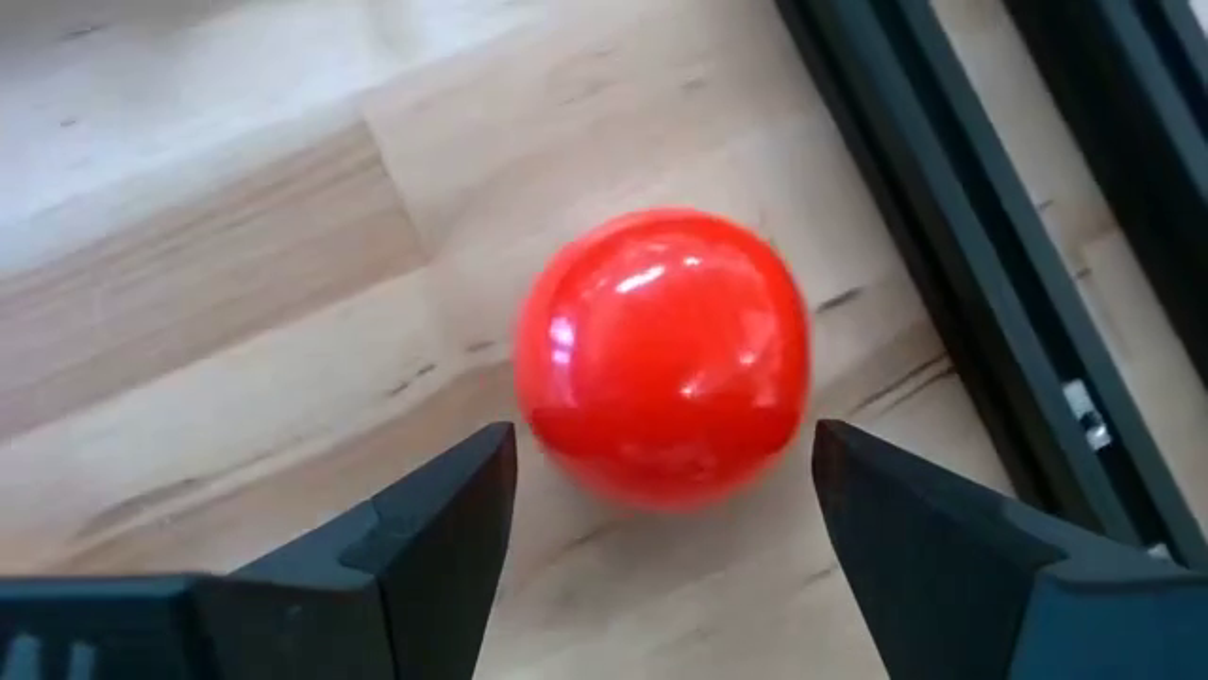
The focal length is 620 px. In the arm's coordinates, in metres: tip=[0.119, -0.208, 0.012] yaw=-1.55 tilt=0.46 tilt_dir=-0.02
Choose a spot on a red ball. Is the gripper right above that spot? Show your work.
Red ball: pixel (665, 331)
Where the gripper would land: (673, 449)
Error right in the picture ≈ -0.003 m
Error up in the picture ≈ 0.020 m
Picture right, in the arm's axes = (cos(yaw), sin(yaw)) = (cos(-1.55), sin(-1.55)) = (0.021, -1.000)
Picture up, in the arm's axes = (-sin(yaw), cos(yaw)) = (1.000, 0.021)
Move = error right × picture right + error up × picture up = -0.003 × (0.021, -1.000) + 0.020 × (1.000, 0.021) = (0.020, 0.003) m
New position = tip + move = (0.119, -0.208) + (0.020, 0.003) = (0.139, -0.205) m
Length of the move = √(0.020² + 0.003²) = 0.02022 m
Lined up (within 0.02 m)? 0.02022 ≥ 0.02, so no
